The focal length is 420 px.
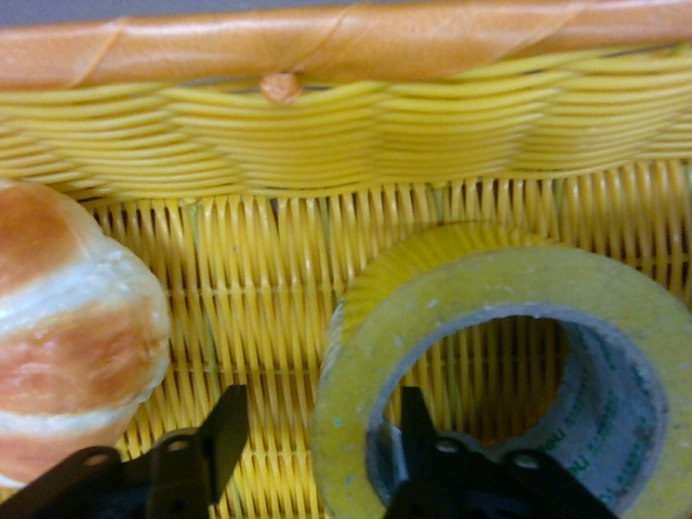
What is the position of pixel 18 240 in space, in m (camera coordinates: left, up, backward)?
(0.088, 0.006, -0.110)

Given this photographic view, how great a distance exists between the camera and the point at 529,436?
164 millimetres

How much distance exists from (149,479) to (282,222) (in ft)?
0.286

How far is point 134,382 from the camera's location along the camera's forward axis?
122mm

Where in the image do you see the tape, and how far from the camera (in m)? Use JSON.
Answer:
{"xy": [434, 315], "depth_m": 0.107}

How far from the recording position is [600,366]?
13.8cm

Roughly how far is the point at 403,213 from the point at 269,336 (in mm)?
68

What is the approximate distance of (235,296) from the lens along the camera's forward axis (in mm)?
155

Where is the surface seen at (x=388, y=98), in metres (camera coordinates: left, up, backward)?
(-0.009, 0.039, -0.098)

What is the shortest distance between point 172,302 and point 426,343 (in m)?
0.099

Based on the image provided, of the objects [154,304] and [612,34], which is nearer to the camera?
[612,34]

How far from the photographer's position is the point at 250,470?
17.0cm

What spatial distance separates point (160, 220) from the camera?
0.491 feet

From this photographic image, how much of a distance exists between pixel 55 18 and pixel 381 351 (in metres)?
0.156

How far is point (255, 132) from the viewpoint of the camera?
0.352ft

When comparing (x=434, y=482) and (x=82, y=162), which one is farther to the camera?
(x=82, y=162)

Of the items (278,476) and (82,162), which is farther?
(278,476)

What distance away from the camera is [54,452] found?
0.121 metres
